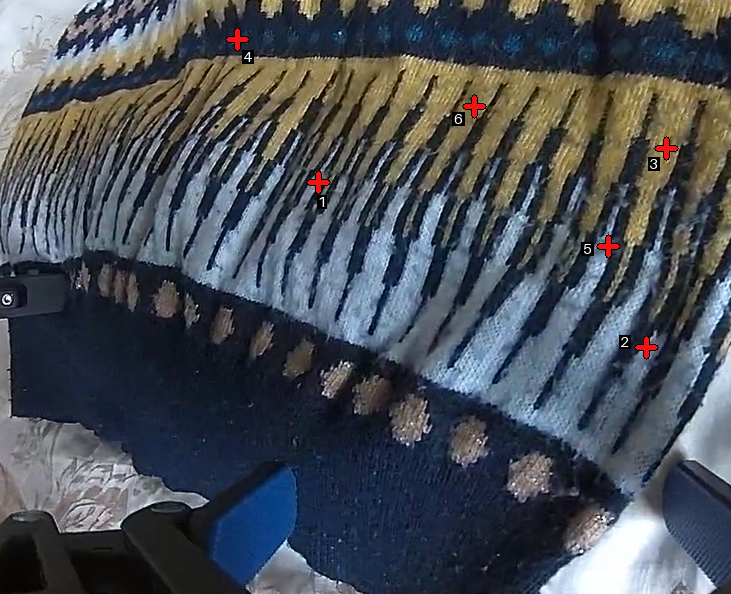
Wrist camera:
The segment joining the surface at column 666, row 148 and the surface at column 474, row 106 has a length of 54 millimeters.
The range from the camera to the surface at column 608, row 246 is 135 millimeters.
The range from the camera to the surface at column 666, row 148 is 132 millimeters.
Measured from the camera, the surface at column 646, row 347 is 126 millimeters away.
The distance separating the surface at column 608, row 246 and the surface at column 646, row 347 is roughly 24 millimeters.
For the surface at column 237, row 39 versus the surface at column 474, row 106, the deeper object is the surface at column 237, row 39.
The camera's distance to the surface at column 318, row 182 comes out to 187 millimeters.
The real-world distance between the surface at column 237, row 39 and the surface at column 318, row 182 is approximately 86 millimeters.
